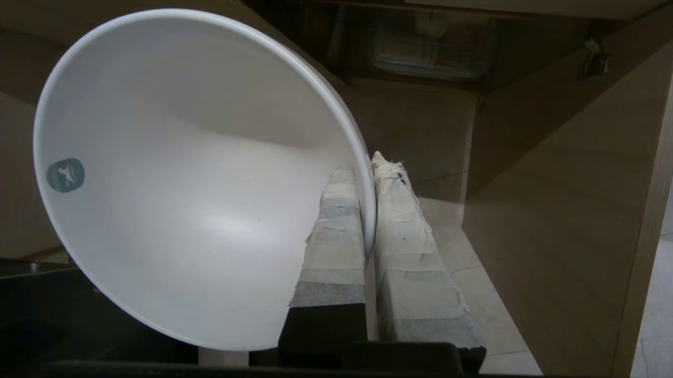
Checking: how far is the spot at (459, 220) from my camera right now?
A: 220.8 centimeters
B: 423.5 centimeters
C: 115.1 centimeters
C
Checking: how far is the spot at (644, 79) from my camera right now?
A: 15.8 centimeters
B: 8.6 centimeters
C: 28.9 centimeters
C
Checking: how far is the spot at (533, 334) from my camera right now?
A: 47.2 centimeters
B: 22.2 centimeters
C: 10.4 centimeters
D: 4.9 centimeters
A
